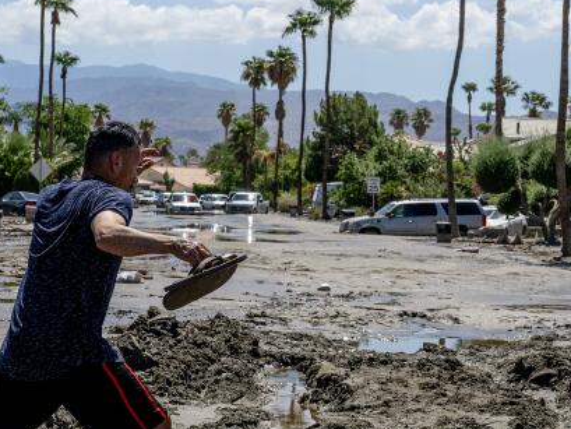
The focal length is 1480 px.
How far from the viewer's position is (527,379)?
42.0ft

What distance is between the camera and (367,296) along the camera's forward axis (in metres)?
22.7

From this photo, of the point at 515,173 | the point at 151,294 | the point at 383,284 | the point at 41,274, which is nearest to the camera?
the point at 41,274

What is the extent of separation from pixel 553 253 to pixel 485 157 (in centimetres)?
2435

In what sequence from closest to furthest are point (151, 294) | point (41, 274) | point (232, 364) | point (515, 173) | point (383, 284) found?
point (41, 274) < point (232, 364) < point (151, 294) < point (383, 284) < point (515, 173)

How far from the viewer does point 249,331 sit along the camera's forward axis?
15.2 m

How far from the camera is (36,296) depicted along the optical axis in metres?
5.80

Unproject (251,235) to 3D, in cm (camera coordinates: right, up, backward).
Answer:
(-112, -71, -4975)

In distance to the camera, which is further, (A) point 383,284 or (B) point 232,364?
(A) point 383,284

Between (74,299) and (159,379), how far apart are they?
19.3 feet

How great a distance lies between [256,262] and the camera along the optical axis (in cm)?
3194

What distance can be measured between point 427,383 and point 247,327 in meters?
4.56

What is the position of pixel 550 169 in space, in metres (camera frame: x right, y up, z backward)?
(10.25, 1.72, -57.47)

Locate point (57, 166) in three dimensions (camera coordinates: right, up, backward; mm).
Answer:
(-9624, 1996, -62994)

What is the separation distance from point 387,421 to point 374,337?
6.69 m

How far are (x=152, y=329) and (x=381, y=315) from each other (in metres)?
5.79

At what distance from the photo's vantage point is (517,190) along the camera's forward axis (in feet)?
206

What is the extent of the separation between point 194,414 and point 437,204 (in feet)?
148

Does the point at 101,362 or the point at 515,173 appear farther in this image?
the point at 515,173

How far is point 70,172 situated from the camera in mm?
63105

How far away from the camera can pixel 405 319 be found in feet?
62.5

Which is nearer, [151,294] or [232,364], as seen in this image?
[232,364]

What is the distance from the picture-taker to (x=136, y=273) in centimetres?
2398
